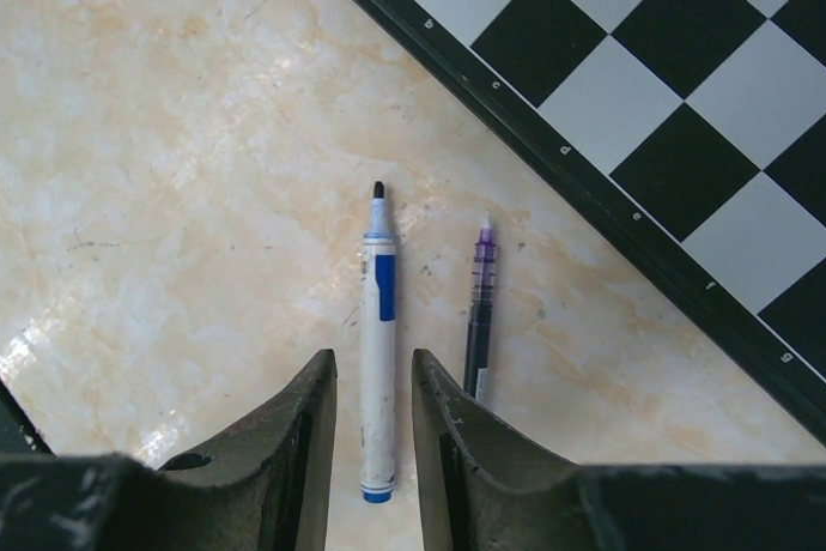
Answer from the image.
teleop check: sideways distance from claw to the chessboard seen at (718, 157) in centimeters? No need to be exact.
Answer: Probably 12cm to the right.
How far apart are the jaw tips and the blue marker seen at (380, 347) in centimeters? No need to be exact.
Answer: I estimate 7cm.
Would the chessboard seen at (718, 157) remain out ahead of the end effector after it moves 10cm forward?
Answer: no
